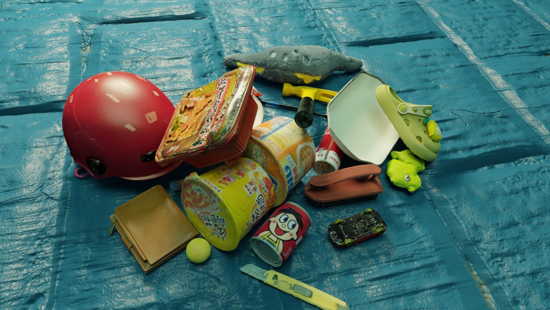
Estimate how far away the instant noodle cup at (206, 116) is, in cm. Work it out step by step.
Edges: (245, 65), (200, 167)
True span across the line of sight ≈ 18.4 cm
Apparent span = √((245 - 200)² + (167 - 65)²) = 111 px
Focal length ≈ 390 px
Depth = focal length × true span / apparent span = 390 × 18.4 / 111 = 64.6 cm
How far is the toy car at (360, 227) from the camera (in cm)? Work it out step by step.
Edges: (329, 238), (382, 219)
True span across the line of sight ≈ 10.0 cm
Apparent span = √((382 - 329)² + (238 - 219)²) = 56 px
Depth = focal length × true span / apparent span = 390 × 10.0 / 56 = 69.6 cm
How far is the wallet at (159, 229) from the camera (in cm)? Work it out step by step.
Edges: (134, 197), (173, 255)
True span across the line of sight ≈ 12.0 cm
Apparent span = √((173 - 134)² + (255 - 197)²) = 70 px
Depth = focal length × true span / apparent span = 390 × 12.0 / 70 = 66.9 cm
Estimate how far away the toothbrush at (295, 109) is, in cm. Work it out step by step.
Edges: (260, 101), (326, 115)
True span across the line of sight ≈ 15.5 cm
Apparent span = √((326 - 260)² + (115 - 101)²) = 67 px
Depth = focal length × true span / apparent span = 390 × 15.5 / 67 = 90.2 cm
